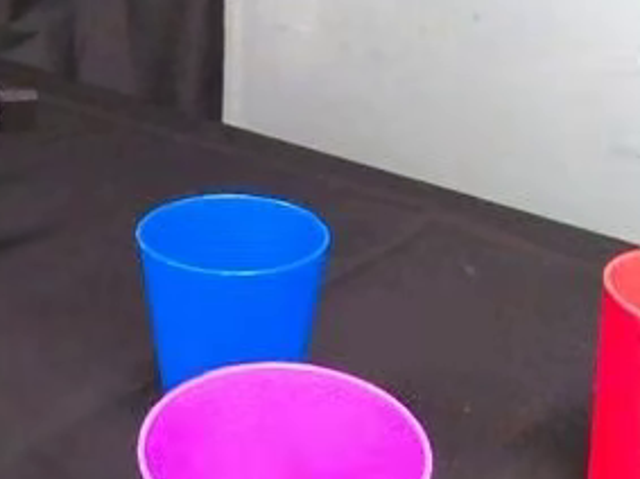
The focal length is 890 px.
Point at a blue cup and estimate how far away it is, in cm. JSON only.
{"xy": [206, 249], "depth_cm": 32.8}
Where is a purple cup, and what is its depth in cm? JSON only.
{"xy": [286, 471], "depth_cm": 23.5}
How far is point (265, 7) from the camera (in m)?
0.965
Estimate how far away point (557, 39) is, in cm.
76.3
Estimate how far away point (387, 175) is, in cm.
57.4
